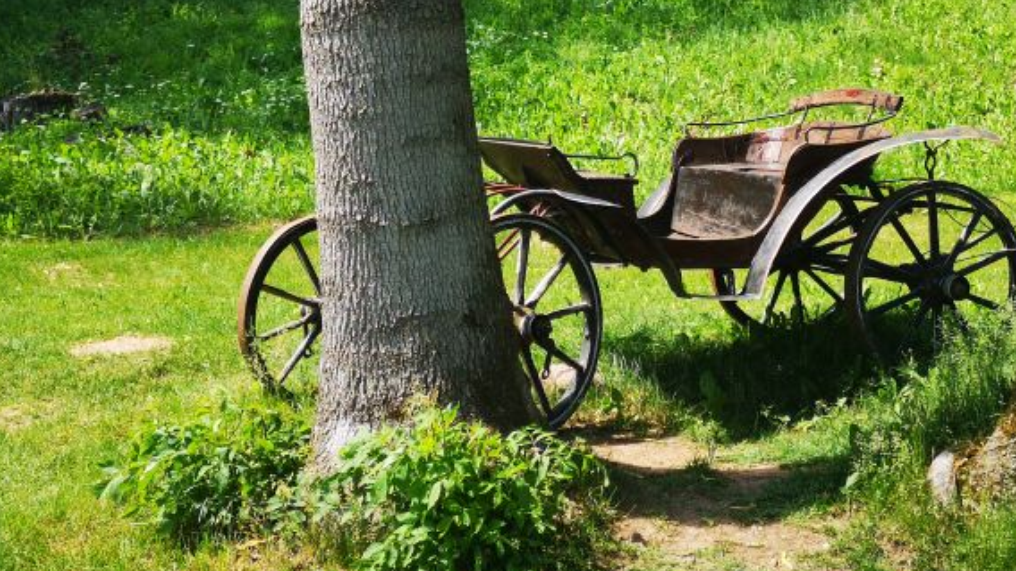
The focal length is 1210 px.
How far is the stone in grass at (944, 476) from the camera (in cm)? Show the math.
Endpoints: (941, 452), (943, 508)
True span ≈ 19.4 cm
Apparent span = √((943 − 941)² + (508 − 452)²) = 56 px
Depth = focal length × true span / apparent span = 1210 × 19.4 / 56 = 419.2 cm
